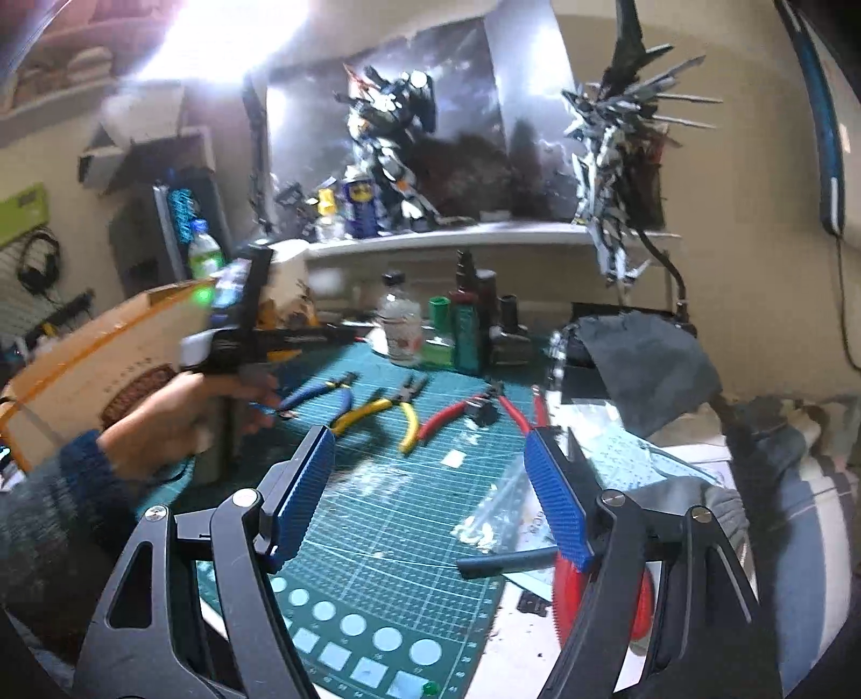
Assuming the axes x right, y down, z forward, what is the location of the bottle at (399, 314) in centimetres relative to the camera?
Answer: (-3.3, -3.7, 38.1)
Determine the 3D coordinates of the robot model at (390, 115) in the camera frame, defined as x right, y down, z forward, and express them in centimetres.
Answer: (-5.0, -30.9, 36.5)
